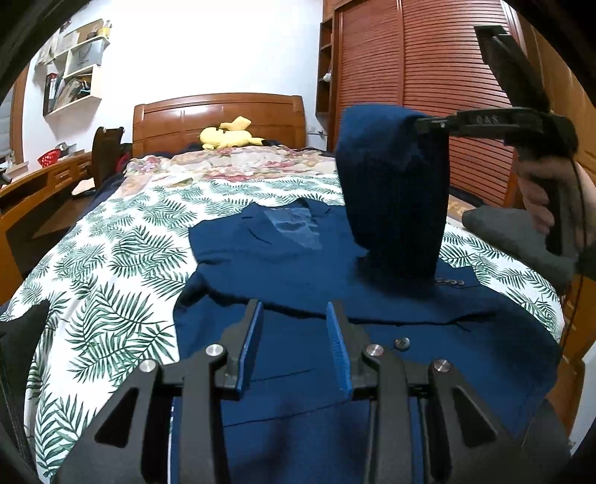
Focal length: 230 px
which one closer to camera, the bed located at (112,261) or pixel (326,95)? bed located at (112,261)
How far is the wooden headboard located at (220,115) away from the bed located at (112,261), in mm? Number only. 1641
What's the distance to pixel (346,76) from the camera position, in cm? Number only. 132.5
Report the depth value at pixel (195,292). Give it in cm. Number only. 27.4
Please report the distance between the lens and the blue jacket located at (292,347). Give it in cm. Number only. 21.3
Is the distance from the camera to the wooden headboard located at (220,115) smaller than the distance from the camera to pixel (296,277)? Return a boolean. false
